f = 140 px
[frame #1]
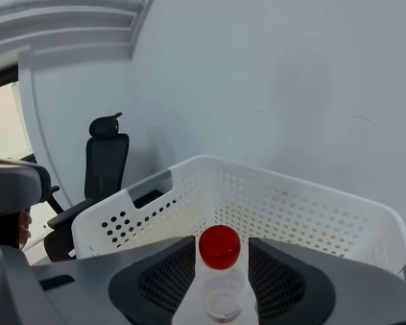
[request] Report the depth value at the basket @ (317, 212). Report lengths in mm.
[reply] around 179mm
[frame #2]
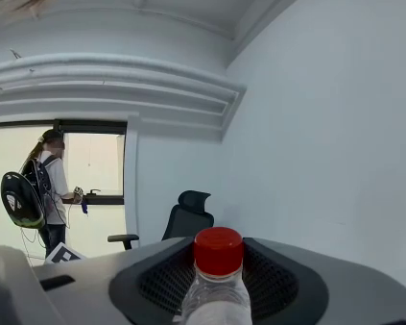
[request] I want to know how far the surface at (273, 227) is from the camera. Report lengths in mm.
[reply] around 880mm
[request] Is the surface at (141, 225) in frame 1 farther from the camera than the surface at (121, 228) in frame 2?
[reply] nope
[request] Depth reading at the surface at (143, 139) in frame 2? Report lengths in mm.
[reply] around 1429mm
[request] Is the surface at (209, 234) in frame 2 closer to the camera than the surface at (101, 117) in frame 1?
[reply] yep
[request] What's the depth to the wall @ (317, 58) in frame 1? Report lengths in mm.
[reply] around 374mm
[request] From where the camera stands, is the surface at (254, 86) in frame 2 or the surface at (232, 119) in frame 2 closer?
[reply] the surface at (254, 86) in frame 2
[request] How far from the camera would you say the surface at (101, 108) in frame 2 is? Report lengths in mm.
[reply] around 1309mm
